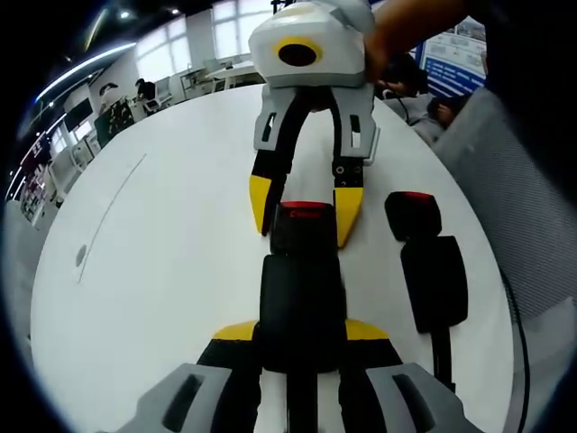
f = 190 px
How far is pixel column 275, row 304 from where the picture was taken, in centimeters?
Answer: Around 10.0 cm
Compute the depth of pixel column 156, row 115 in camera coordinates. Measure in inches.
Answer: Around 21.2 in
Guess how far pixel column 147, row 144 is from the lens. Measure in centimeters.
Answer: Around 33.7 cm
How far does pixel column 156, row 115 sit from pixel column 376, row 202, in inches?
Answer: Around 35.6 in
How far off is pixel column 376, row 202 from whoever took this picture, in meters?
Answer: Around 0.187 m
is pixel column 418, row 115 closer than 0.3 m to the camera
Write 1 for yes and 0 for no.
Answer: 0
